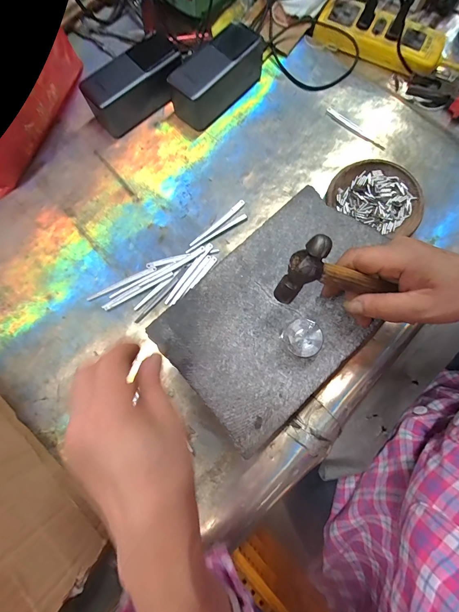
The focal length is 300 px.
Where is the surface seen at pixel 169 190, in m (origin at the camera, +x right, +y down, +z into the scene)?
(-0.078, -0.151, 0.384)

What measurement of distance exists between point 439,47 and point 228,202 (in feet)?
1.16

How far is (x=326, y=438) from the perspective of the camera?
312 millimetres

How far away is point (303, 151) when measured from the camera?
1.280ft

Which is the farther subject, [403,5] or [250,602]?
[403,5]

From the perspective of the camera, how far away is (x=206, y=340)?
0.28 meters

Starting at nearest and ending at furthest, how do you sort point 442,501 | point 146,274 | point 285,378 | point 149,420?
1. point 149,420
2. point 442,501
3. point 285,378
4. point 146,274

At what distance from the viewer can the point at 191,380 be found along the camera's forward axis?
0.910 ft

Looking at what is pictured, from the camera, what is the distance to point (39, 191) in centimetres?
38.3

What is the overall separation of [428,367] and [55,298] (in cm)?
46.2

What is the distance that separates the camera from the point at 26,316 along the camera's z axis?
0.35m

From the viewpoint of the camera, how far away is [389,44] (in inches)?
15.88

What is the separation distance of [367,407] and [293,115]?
1.273 ft

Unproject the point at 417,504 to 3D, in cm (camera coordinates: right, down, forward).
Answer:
(13.6, 14.4, 21.4)

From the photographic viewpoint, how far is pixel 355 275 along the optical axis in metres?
0.24

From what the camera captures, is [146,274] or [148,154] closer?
[146,274]

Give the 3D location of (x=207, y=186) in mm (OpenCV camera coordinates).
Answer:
(-28, -156, 384)

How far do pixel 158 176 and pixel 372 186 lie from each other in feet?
0.90

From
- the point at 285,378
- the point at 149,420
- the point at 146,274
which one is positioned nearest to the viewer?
the point at 149,420

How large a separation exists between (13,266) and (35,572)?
0.31m

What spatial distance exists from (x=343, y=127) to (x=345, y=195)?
0.11 metres

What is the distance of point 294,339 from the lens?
26.5 centimetres

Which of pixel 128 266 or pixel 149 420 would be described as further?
pixel 128 266
